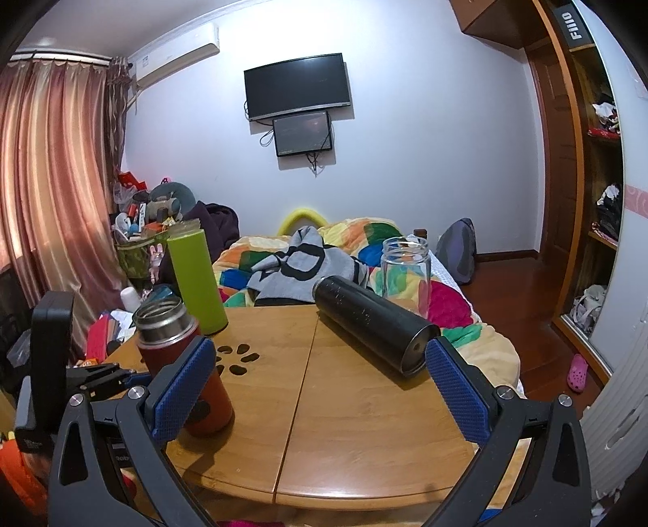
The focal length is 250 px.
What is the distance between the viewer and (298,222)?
187.2 centimetres

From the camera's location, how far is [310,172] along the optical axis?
1736 millimetres

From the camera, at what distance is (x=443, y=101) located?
1.397 metres

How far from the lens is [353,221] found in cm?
111.4

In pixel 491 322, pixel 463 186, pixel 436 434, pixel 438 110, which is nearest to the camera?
pixel 436 434

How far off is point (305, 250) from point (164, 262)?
0.779m

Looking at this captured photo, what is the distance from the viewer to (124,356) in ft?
1.023

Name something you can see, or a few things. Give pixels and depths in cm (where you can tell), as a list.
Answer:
- clear glass jar (405, 271)
- black flask (374, 328): 26.5 cm

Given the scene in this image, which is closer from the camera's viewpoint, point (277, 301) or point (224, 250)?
point (277, 301)

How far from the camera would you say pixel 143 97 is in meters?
1.499

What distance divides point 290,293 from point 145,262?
1645 mm

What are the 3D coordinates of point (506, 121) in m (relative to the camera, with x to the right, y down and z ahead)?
(1.570, -1.228, 1.360)

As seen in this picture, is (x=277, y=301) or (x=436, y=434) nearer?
(x=436, y=434)

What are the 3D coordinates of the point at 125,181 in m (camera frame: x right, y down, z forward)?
(-1.718, -0.782, 1.646)

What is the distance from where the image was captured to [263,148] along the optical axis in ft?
5.534

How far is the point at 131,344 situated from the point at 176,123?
205.6 cm

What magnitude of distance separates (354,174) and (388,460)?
178.1 centimetres

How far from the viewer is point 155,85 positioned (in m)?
1.455
